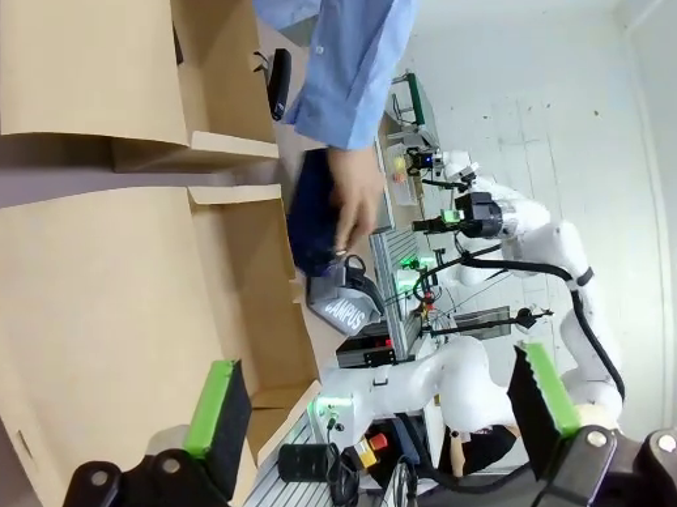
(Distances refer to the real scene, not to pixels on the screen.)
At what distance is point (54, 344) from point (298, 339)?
355mm

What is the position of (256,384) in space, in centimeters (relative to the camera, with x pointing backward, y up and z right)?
(-57.3, -16.4, -10.3)

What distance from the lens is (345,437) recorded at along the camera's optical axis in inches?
41.48

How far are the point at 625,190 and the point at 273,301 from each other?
3384 mm

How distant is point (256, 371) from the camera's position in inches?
22.65

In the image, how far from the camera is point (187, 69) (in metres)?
0.518

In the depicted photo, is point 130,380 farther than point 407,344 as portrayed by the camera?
No

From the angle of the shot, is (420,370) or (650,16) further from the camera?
(650,16)

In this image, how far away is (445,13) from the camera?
10.473 feet

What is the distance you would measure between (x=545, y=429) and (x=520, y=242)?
3.101 feet

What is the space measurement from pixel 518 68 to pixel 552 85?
0.967 feet

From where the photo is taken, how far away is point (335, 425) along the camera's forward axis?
3.411ft

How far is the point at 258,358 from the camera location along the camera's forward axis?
573 millimetres

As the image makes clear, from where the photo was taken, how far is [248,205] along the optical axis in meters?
0.547

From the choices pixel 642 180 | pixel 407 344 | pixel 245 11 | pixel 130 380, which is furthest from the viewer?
pixel 642 180

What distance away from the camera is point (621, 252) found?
10.287ft

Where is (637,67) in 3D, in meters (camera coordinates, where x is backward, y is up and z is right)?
(-2.786, 1.354, 2.171)

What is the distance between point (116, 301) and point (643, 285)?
3.739 metres

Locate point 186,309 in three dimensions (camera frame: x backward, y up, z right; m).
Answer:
(-0.334, -0.041, -0.112)

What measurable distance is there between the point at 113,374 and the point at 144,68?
0.707ft

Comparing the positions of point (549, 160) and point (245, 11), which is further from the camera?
point (549, 160)

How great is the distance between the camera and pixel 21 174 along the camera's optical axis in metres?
0.291

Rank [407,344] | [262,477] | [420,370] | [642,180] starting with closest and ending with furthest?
[262,477], [420,370], [407,344], [642,180]
